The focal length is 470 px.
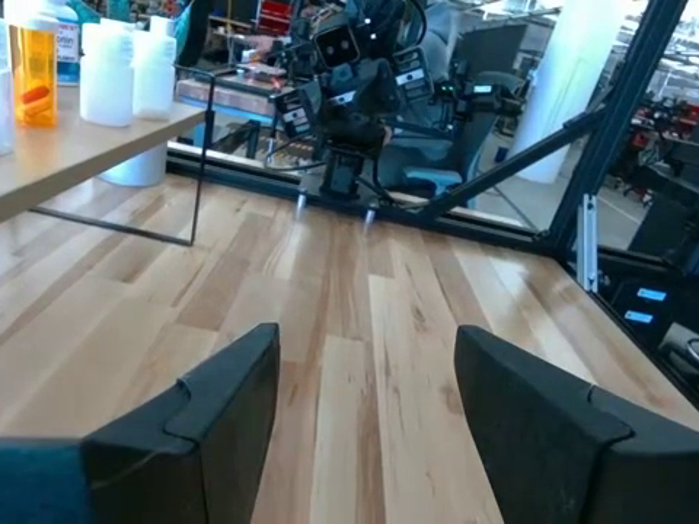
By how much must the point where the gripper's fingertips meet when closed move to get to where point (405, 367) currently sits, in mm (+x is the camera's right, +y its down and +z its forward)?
(42, 71, 298)

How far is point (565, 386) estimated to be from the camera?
76 millimetres

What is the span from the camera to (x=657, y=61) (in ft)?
2.15

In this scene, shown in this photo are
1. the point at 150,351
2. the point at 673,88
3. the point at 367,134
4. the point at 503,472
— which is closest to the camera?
the point at 503,472

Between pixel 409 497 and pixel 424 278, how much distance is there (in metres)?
0.33

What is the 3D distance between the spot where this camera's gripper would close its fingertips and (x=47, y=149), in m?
0.24

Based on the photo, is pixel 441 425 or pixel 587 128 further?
pixel 587 128

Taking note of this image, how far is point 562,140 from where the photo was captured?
0.70 meters

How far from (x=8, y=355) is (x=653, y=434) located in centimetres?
36.6

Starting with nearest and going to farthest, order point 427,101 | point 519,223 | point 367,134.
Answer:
1. point 427,101
2. point 367,134
3. point 519,223

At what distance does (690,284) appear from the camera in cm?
78.1

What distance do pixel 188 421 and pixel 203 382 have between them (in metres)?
0.01

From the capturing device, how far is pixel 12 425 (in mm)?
260

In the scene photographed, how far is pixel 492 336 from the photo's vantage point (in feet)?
0.32

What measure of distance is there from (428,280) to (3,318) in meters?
0.43

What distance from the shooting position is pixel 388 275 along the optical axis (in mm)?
568

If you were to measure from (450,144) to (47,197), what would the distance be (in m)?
0.61

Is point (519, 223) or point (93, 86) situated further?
point (519, 223)

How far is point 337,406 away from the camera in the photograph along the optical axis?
342 mm

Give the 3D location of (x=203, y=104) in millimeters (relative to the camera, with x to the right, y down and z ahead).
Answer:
(-146, -157, 464)

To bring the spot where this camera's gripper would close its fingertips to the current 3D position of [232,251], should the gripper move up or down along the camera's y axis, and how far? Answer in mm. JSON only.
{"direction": "up", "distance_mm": 32}

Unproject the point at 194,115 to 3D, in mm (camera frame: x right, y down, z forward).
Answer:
(-140, -132, 421)

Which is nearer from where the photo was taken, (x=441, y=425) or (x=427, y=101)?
(x=441, y=425)

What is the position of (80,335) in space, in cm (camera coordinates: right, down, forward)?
(-20.0, 5.5, 34.1)

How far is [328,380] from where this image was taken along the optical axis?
0.37m

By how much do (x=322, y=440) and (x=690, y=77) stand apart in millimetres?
5003

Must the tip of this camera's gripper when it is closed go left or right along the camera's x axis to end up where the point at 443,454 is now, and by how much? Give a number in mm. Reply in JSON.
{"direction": "right", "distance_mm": 58}
